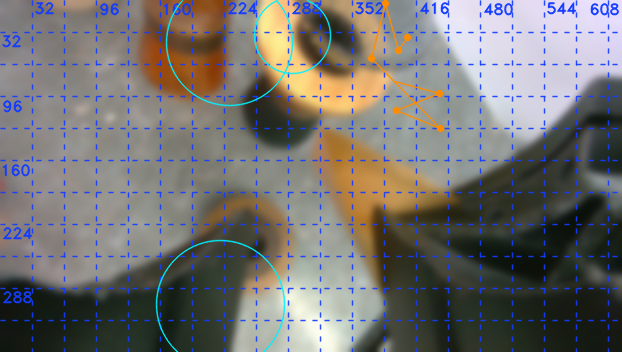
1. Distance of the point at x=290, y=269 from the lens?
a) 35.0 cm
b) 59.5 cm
a)
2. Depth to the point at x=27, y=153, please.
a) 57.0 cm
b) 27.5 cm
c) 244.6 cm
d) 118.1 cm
b)
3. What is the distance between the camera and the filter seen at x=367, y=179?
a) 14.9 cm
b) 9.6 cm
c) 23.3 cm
a)
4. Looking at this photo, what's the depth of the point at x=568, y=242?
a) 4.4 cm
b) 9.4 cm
b)
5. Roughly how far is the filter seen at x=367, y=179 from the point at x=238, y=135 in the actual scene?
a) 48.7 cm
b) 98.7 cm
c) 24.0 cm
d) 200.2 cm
c)
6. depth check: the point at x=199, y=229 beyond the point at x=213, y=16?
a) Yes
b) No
a)
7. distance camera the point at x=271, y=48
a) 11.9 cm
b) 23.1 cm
b)
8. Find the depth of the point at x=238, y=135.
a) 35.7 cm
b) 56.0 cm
a)
